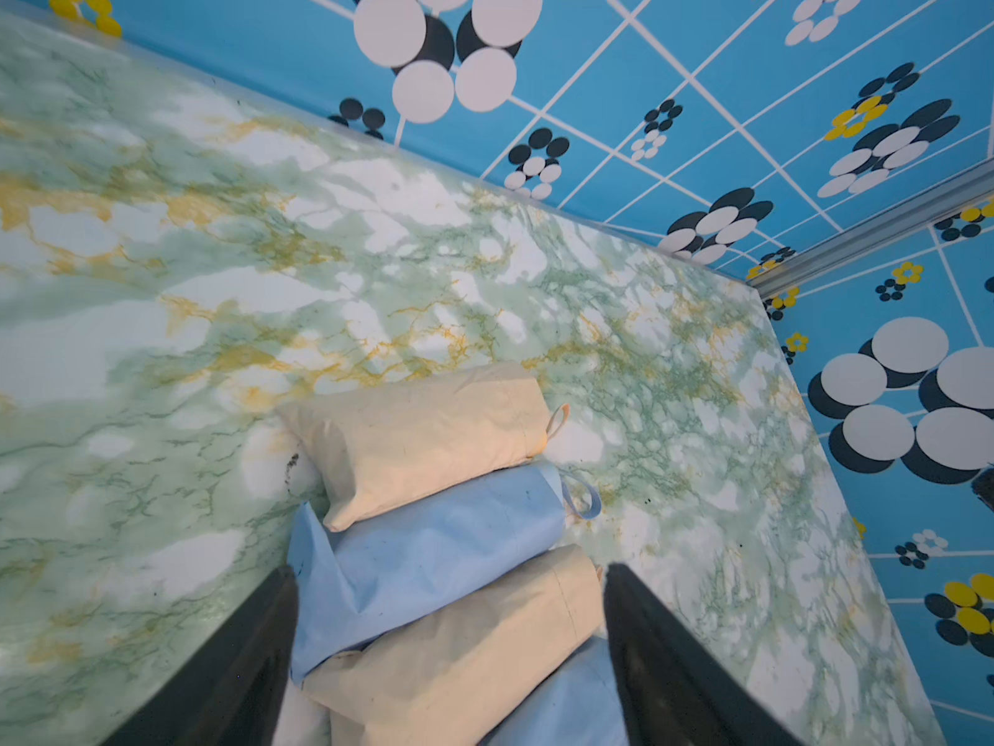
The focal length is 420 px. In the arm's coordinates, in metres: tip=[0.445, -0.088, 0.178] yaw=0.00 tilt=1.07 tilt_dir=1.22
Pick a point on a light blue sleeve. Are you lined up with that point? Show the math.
Light blue sleeve: at (387, 571)
Where the gripper would land if lowered straight down: (278, 592)
Offset right in the image: about 0.039 m
Offset up in the image: about 0.008 m
Image right, in the arm's axes = (cos(yaw), sin(yaw)) = (cos(0.00), sin(0.00)) = (1.000, 0.000)
Image up, in the arm's axes = (-sin(yaw), cos(yaw)) = (0.000, 1.000)
Move = offset right * image right + offset up * image up = 0.039 * (1.000, 0.000) + 0.008 * (0.000, 1.000) = (0.039, 0.008) m
Target = tip + move = (0.445, -0.088) + (0.039, 0.008) = (0.484, -0.080) m
Distance to move = sqrt(0.039^2 + 0.008^2) = 0.040 m
Lined up (within 0.02 m)? 0.040 >= 0.02, so no
